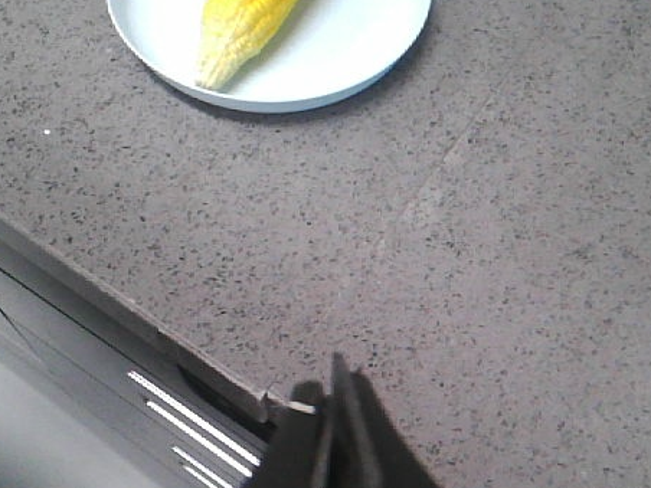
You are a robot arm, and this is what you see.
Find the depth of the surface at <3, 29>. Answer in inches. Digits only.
15.9

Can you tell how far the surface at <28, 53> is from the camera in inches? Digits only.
15.5

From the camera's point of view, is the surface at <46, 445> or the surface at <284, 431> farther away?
surface at <46, 445>

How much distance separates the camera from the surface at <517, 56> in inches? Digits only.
16.2

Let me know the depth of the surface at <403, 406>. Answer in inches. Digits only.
12.0

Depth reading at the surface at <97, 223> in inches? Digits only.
13.5

